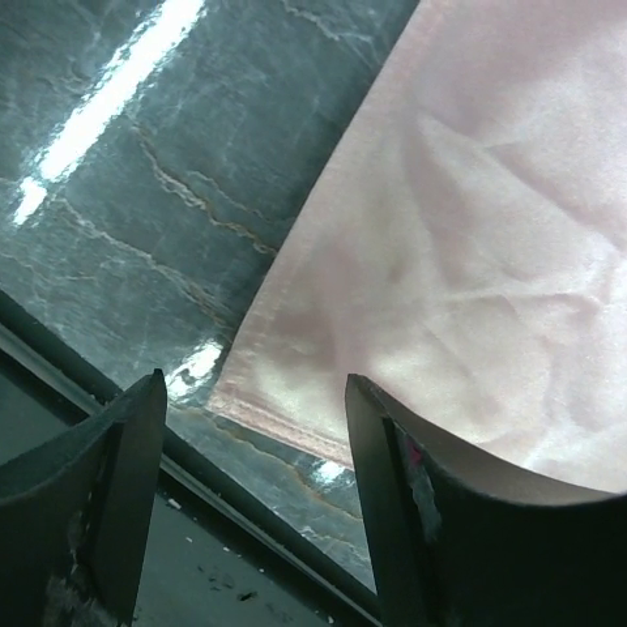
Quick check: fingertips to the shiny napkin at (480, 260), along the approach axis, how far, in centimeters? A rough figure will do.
3 cm.
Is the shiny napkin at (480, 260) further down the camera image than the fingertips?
No.
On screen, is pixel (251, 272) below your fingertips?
No.
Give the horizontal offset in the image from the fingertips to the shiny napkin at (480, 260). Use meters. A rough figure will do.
Right: 0.07 m.
